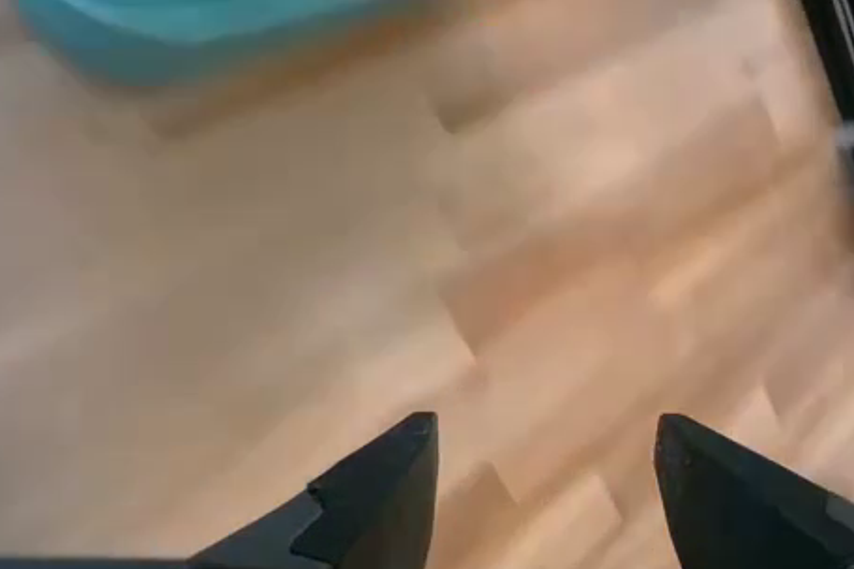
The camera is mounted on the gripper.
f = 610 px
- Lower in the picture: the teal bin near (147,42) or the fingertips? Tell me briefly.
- In the picture, the fingertips appear lower than the teal bin near (147,42).
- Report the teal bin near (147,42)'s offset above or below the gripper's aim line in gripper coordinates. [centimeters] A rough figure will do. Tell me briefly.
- The gripper should go 7 centimetres up.
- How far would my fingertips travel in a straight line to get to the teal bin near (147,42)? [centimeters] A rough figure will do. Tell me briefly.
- Roughly 15 centimetres.
